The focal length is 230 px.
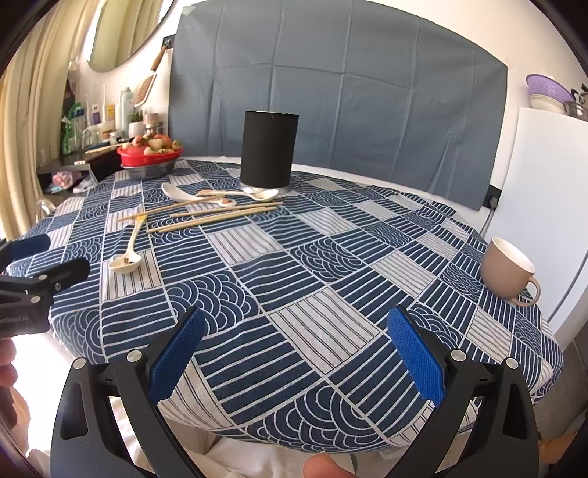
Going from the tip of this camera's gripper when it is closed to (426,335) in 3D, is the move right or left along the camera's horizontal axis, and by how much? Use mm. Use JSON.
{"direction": "right", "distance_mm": 56}

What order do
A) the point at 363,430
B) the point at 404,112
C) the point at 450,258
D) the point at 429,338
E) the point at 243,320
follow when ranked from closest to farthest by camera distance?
the point at 429,338
the point at 363,430
the point at 243,320
the point at 450,258
the point at 404,112

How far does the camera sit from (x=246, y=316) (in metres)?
0.181

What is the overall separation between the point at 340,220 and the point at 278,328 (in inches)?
9.45

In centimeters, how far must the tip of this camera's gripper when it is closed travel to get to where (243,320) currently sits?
7.0

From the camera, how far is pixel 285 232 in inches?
12.34

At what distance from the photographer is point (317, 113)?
57.3 centimetres

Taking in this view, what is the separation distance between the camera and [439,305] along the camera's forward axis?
0.218 meters

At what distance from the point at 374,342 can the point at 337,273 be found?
0.096 m

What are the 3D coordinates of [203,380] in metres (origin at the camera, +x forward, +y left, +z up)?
(0.126, 0.062, -0.093)

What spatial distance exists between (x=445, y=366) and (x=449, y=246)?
1.249 feet

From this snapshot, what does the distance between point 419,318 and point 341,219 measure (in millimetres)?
217

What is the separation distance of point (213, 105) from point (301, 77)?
11.44 inches

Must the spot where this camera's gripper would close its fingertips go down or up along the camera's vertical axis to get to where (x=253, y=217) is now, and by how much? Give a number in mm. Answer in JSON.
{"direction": "up", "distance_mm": 77}

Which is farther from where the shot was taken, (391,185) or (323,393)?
(391,185)

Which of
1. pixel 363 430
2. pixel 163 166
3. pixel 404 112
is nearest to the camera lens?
pixel 363 430

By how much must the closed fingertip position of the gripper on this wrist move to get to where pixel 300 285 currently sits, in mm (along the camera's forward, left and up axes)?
(98, -7, -5)

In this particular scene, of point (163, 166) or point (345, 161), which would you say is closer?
point (163, 166)

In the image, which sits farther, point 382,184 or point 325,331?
point 382,184

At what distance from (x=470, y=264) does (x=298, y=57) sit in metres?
0.673

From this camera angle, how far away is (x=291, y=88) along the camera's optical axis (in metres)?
0.542

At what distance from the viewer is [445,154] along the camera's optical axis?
559mm

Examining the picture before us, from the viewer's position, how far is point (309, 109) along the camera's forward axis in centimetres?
56.9

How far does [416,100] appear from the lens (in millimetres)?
494

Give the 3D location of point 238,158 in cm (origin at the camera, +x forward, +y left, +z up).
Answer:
(67.9, 17.6, 27.8)

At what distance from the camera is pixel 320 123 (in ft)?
1.928

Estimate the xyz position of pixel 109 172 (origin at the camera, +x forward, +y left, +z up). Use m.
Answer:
(0.452, 0.512, 0.201)
